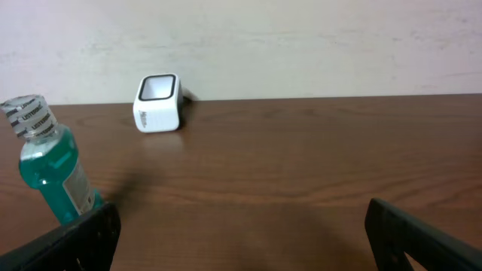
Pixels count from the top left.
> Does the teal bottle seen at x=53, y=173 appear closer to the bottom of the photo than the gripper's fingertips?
no
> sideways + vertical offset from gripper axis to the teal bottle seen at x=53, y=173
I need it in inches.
left by 7.7 inches / down by 2.8 inches
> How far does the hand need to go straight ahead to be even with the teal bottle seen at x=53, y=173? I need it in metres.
0.140 metres
